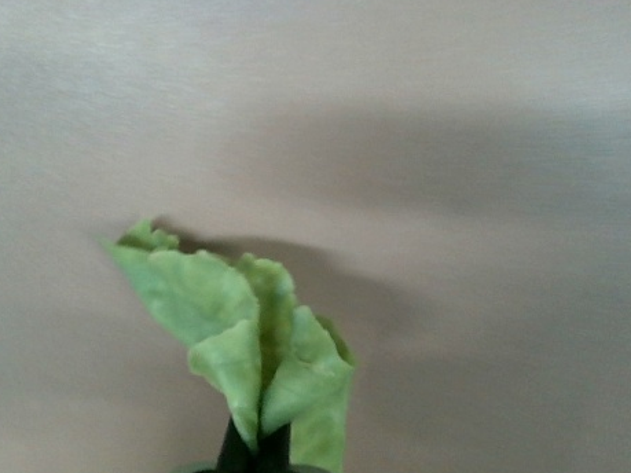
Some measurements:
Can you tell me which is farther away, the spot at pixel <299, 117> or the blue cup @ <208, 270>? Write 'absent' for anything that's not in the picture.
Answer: absent
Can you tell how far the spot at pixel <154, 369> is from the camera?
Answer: 19.1 centimetres
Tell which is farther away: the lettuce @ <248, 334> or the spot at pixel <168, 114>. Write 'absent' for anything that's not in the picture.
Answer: the spot at pixel <168, 114>
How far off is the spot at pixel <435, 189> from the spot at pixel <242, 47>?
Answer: 7.6 centimetres
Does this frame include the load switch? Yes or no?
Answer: no
